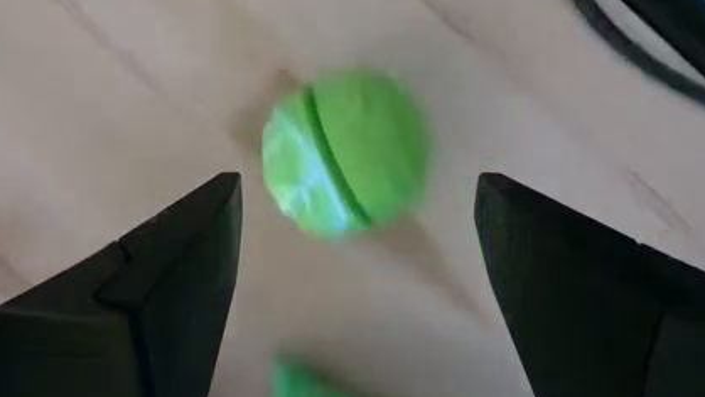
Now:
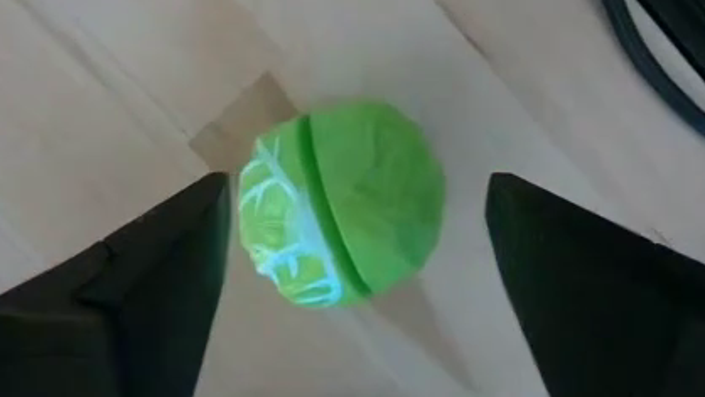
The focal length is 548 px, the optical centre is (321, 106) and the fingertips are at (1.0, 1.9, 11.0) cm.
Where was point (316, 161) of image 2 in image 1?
[318, 115]
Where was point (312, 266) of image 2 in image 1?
[323, 202]
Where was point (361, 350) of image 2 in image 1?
[370, 273]
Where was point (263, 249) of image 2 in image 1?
[282, 188]
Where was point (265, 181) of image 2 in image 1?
[280, 134]
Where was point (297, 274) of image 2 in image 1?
[311, 209]
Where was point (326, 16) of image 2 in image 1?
[323, 10]
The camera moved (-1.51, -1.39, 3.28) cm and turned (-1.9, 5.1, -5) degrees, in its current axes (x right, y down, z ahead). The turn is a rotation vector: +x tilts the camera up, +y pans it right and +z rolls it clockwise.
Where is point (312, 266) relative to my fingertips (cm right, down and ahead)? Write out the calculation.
Same point in image 1: (323, 202)
Lens distortion: small
Without the rotation = (323, 202) rotated by (1.9, -5.1, 5) degrees = (267, 181)
Disparity in y = 181 - 266 = -85 px
Pixels from centre = 181 - 106 = 75 px
Depth = (focal length · move down - pixels from centre · move ahead) / disparity = (548 · (-1.39) - 75 · 3.28) / (-85) = (-761.72 - 246) / (-85) = -1007.72 / (-85) = 11.9 cm
Right of the camera = (x - centre x) · depth / focal length = (312 - 321) · 11.9 / 548 = -0.2 cm
Down from the camera = (y - centre y) · depth / focal length = (266 - 106) · 11.9 / 548 = 3.5 cm
Offset = (right, down, depth) - fingertips = (-0.2, 3.5, 11.9) - (1.0, 1.9, 11.0) = (-1.2, 1.6, 0.9) cm
Between the fingers? maybe
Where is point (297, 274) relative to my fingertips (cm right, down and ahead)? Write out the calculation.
Same point in image 1: (311, 209)
Lens distortion: small
Without the rotation = (311, 209) rotated by (1.9, -5.1, 5) degrees = (254, 188)
Disparity in y = 188 - 274 = -86 px
Pixels from centre = 188 - 106 = 82 px
Depth = (focal length · move down - pixels from centre · move ahead) / disparity = (548 · (-1.39) - 82 · 3.28) / (-86) = (-761.72 - 268.96) / (-86) = -1030.68 / (-86) = 12.0 cm
Right of the camera = (x - centre x) · depth / focal length = (297 - 321) · 12.0 / 548 = -0.5 cm
Down from the camera = (y - centre y) · depth / focal length = (274 - 106) · 12.0 / 548 = 3.7 cm
Offset = (right, down, depth) - fingertips = (-0.5, 3.7, 12.0) - (1.0, 1.9, 11.0) = (-1.5, 1.8, 1.0) cm
Between the fingers? no
